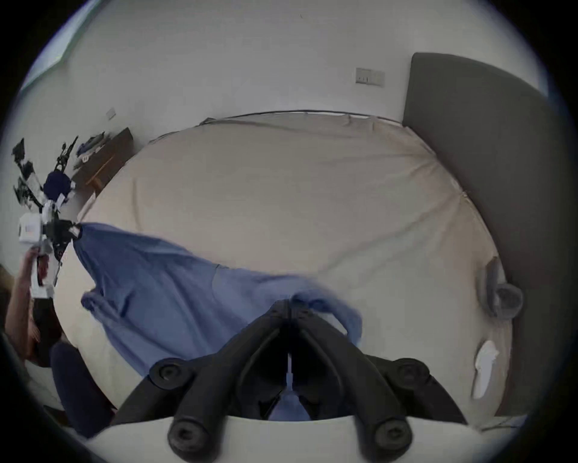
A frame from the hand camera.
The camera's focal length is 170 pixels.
Q1. Measure the straight-line distance from the point at (159, 316) to the point at (289, 194).
(a) 87 millimeters (b) 146 millimeters (c) 246 millimeters (d) 413 millimeters
A1. d

Q2. How far from the camera would you say the point at (207, 307) is?
(a) 262 millimeters (b) 539 millimeters (c) 127 millimeters (d) 1109 millimeters
A2. a

Q3. In this image, is the point at (368, 335) over 100 millimeters away from the camera?
(a) Yes (b) No
A3. a

Q4. Please report the distance between the lens and the point at (252, 177).
(a) 478 millimeters (b) 246 millimeters (c) 930 millimeters
A4. a

